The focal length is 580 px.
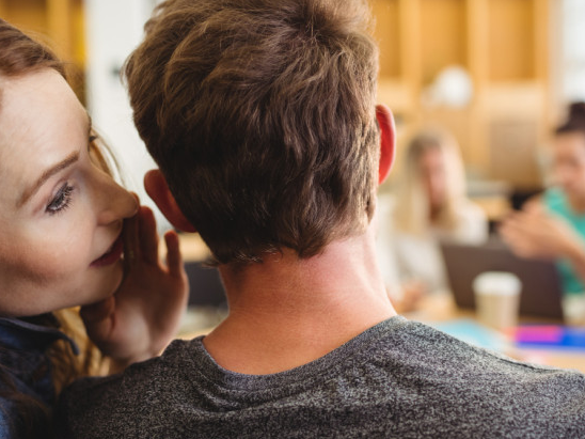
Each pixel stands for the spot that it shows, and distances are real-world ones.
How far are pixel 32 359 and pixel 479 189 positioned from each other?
19.8ft

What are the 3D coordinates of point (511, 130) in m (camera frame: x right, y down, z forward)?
(2.71, -1.09, 7.24)

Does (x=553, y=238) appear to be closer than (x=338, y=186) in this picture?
No

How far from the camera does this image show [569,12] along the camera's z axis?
7286mm

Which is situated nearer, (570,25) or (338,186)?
(338,186)

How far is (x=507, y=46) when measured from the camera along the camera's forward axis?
7.70 m

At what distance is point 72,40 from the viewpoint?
7.06 metres

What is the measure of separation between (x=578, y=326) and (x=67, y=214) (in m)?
2.06

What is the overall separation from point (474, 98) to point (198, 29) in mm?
7186

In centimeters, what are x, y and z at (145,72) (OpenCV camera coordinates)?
(-19, -19, 76)

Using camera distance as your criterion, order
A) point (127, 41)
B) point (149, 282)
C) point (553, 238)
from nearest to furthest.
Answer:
point (149, 282) → point (553, 238) → point (127, 41)

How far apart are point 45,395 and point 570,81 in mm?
7678

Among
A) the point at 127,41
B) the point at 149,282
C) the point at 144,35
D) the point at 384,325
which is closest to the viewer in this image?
the point at 384,325

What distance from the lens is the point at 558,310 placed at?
222cm

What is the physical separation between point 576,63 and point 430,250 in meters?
5.03

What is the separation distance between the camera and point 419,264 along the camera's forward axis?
3474 mm

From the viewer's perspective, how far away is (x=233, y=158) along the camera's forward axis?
0.70 meters

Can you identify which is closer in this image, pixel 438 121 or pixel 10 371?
pixel 10 371

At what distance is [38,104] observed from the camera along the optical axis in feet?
2.47

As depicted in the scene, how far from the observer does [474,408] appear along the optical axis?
0.61 m

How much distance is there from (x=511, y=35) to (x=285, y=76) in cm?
788

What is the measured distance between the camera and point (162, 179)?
0.83 m

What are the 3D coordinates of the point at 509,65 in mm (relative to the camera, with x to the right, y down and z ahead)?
(2864, -2028, 7742)
